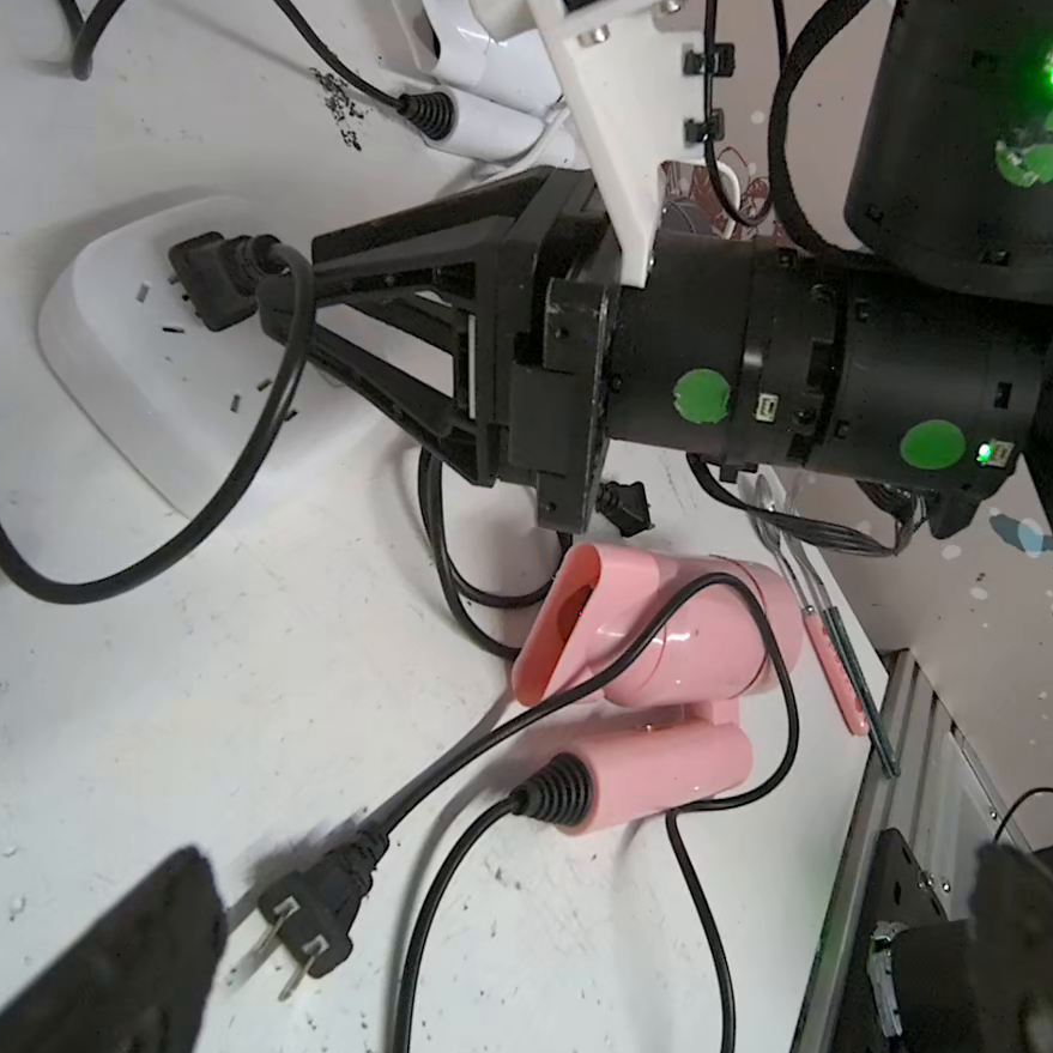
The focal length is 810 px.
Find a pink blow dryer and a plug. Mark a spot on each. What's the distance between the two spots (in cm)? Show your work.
Pink blow dryer: at (685, 757), depth ~ 35.6 cm
Plug: at (310, 907), depth ~ 22.4 cm
Offset across the image ~ 12.0 cm
Depth offset = 35.6 - 22.4 = 13.2 cm
Distance = sqrt(offset across the image**2 + depth offset**2) = sqrt(12.0**2 + 13.2**2) = 17.8 cm
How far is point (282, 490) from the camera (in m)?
0.296
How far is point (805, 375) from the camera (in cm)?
20.1
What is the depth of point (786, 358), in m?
0.200
